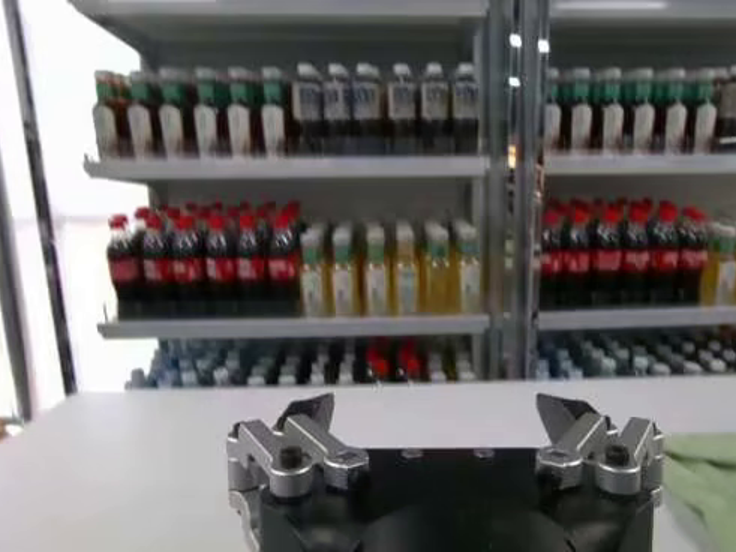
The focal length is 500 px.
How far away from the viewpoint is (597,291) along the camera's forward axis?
1145mm

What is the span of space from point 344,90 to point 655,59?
923 mm

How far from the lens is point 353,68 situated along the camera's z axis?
54.52 inches

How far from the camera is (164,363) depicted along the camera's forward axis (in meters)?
1.343

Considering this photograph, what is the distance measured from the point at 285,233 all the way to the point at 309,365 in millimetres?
372

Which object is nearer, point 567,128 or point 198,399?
point 198,399

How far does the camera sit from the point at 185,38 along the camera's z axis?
1311 mm

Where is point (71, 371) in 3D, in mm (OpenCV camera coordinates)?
(-630, 203, 1098)

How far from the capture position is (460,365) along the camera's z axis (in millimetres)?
1233

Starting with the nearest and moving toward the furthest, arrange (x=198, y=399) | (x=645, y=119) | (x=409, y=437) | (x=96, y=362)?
(x=409, y=437)
(x=198, y=399)
(x=645, y=119)
(x=96, y=362)

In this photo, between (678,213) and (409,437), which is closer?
(409,437)

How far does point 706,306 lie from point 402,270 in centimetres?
73.7

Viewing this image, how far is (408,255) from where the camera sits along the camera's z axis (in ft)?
3.736

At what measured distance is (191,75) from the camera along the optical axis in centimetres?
113.4

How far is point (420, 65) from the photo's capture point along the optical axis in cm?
137.2

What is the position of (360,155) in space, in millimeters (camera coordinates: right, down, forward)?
(-15, -274, 1136)

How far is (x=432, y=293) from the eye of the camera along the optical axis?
45.41 inches

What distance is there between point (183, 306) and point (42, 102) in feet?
1.621

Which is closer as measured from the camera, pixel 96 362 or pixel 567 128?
pixel 567 128

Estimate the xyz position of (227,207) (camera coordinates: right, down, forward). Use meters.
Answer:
(-0.380, -0.185, 1.381)

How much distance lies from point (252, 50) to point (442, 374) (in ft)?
3.266

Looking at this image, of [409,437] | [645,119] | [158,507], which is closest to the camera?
[158,507]

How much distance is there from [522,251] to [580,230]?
0.220 m
